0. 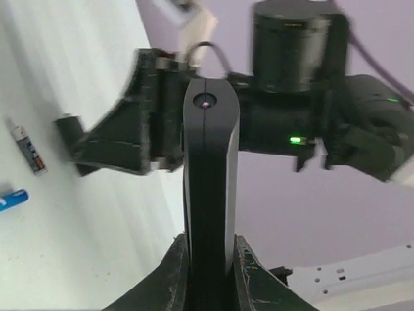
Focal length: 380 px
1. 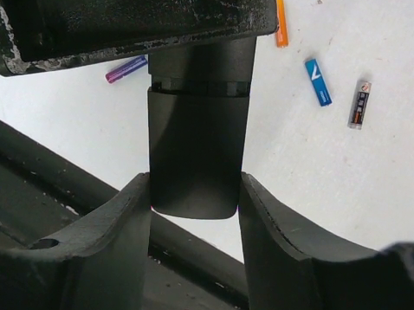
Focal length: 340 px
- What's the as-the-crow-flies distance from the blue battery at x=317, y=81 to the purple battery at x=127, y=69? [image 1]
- Estimated: 176 mm.
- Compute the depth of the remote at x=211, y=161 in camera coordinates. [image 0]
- The depth is 84 mm.
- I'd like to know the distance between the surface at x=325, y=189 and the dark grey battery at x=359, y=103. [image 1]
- It's about 84 mm.
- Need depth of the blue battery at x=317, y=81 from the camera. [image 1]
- Estimated at 303 mm.
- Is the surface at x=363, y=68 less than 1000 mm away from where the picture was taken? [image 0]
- Yes.
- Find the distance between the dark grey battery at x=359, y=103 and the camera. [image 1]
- 301 mm.
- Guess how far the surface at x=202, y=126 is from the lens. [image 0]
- Estimated at 84 mm.
